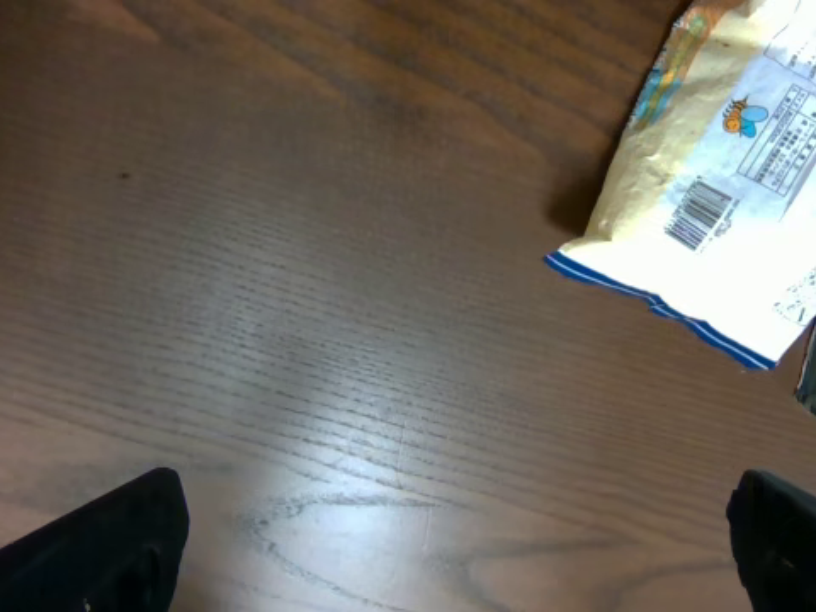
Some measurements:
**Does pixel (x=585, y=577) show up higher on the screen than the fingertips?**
No.

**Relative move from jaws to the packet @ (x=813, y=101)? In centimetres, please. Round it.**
Right by 14 cm, then up by 5 cm, then forward by 15 cm.

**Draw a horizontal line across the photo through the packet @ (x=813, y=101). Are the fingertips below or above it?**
Below.

